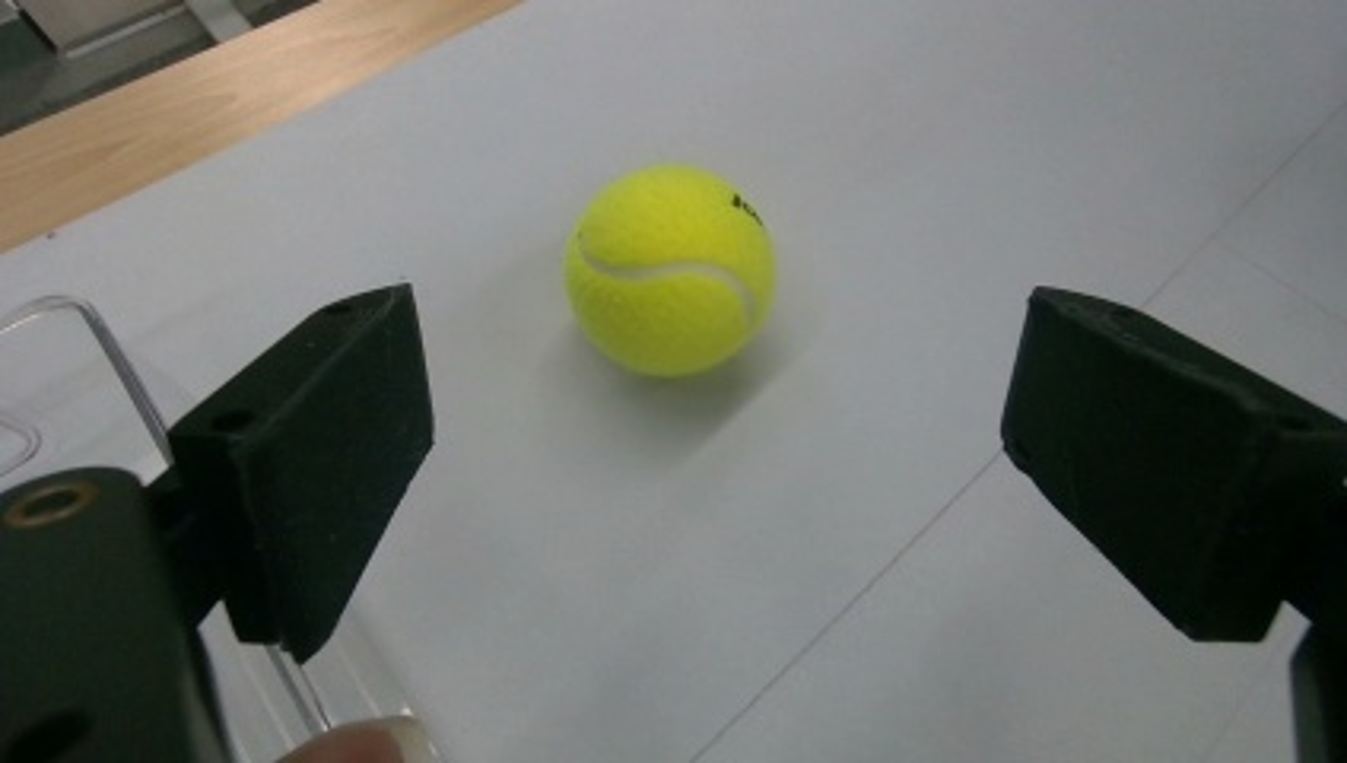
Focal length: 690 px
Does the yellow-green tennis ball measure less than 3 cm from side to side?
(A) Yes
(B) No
B
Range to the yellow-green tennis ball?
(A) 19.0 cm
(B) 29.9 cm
A
